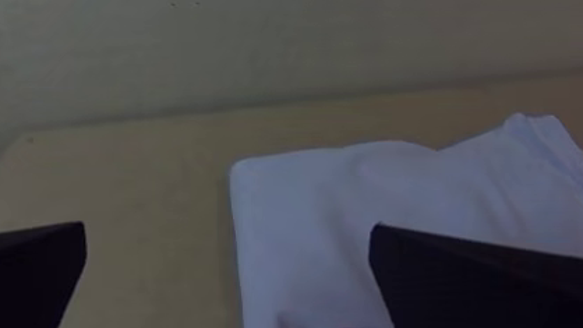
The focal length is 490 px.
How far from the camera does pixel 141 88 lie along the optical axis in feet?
1.894

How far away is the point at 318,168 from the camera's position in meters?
0.392

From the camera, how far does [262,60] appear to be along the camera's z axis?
58.5cm

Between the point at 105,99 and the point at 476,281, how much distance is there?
0.578 meters

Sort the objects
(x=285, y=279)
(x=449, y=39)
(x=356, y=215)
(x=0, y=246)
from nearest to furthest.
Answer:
(x=0, y=246) < (x=285, y=279) < (x=356, y=215) < (x=449, y=39)

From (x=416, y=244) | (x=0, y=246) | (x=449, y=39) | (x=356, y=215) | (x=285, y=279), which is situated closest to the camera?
(x=0, y=246)

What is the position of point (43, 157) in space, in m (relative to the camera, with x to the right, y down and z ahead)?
(-0.258, -0.003, 0.460)

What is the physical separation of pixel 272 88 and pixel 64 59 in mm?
266

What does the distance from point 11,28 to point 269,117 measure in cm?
34.2

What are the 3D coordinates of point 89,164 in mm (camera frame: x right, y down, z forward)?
(-196, 3, 444)

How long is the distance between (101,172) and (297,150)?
7.39 inches

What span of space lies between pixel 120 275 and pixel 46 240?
0.812 ft

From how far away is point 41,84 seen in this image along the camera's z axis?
0.552 m

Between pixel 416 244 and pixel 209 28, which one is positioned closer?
pixel 416 244

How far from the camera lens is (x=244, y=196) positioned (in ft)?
1.206

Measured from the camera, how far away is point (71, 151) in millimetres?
472

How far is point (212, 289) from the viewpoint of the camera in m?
0.300

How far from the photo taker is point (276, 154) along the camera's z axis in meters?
0.454

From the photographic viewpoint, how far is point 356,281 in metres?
0.294

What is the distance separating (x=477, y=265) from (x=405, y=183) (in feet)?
1.001

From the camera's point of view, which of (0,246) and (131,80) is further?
(131,80)

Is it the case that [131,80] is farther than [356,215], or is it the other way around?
[131,80]

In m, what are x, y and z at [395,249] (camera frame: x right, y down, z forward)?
(0.022, 0.018, 0.098)
